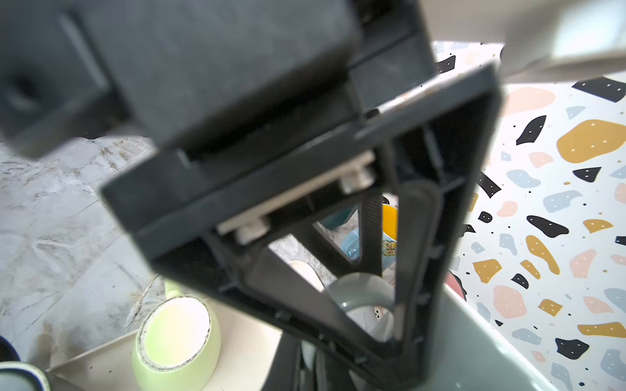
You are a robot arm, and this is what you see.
Prompt: Which is nearest the camera out of the spot at (104, 333) and the spot at (53, 237)?
Response: the spot at (104, 333)

Prompt: Which is nearest the camera out of the spot at (541, 22) and the spot at (112, 324)?
Response: the spot at (541, 22)

Prompt: Which is nearest the camera out of the spot at (61, 337) and the spot at (74, 235)?
Response: the spot at (61, 337)

Prompt: What depth would a depth sensor at the camera report for the spot at (165, 362)? (in inches)
Response: 7.1 in

Prompt: Distance, the spot at (541, 22) to the spot at (112, 324)? (in inches)
Response: 16.2 in

